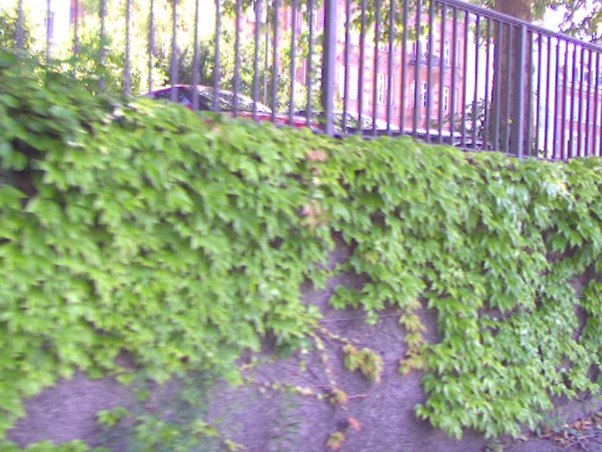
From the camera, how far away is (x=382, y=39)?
4803mm

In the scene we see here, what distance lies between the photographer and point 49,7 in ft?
10.8

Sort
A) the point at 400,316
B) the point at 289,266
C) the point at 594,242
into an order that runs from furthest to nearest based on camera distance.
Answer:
the point at 594,242
the point at 400,316
the point at 289,266

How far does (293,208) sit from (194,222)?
25.7 inches

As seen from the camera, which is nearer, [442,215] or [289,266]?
[289,266]

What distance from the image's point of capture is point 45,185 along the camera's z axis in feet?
9.68

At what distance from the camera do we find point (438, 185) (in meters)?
4.74

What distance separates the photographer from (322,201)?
4.00 metres

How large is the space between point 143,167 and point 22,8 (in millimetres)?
777

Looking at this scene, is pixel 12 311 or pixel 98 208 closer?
pixel 12 311

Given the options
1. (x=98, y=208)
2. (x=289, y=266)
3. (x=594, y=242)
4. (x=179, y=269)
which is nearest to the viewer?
(x=98, y=208)

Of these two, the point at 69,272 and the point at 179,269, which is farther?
the point at 179,269

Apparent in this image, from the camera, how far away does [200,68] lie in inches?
148

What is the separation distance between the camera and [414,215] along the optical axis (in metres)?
4.62

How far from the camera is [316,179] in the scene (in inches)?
159

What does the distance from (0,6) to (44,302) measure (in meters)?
1.11

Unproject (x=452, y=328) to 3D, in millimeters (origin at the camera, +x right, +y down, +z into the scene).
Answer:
(876, 582, 5018)

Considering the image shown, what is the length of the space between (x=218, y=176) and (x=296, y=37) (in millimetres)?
1087

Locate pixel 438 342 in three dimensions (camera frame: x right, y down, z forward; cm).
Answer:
(77, 64, 487)

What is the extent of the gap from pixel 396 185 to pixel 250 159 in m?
1.06

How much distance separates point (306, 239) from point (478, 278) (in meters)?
1.57

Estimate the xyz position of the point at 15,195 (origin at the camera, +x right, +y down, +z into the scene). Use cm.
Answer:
(-108, -11, 302)

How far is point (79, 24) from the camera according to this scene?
3390 millimetres
